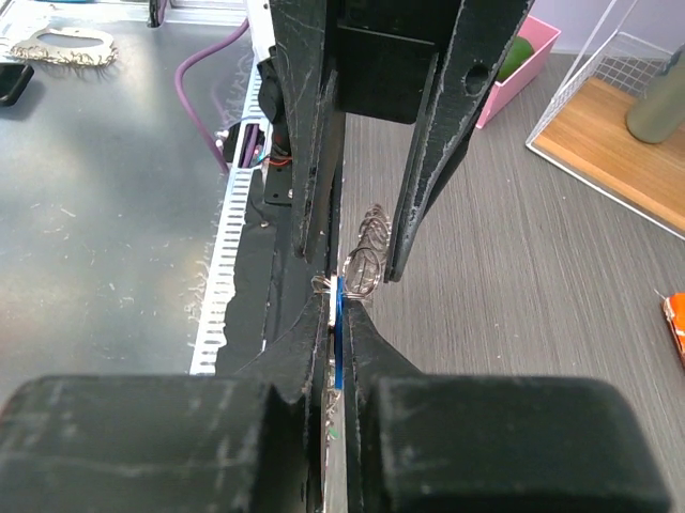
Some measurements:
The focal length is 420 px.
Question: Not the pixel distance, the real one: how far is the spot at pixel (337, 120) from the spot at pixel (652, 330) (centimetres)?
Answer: 45.4 cm

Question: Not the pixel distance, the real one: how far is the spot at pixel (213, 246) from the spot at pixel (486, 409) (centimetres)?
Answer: 47.3 cm

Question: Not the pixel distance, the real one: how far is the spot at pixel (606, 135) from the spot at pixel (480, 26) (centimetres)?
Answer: 55.8 cm

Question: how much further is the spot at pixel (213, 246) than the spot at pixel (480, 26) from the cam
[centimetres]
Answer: 35.0 cm

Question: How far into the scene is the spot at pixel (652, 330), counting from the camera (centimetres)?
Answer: 45.0 cm

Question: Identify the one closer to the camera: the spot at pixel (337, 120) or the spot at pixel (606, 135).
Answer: the spot at pixel (337, 120)

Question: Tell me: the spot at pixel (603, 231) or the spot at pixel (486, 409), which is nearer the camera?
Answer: the spot at pixel (486, 409)

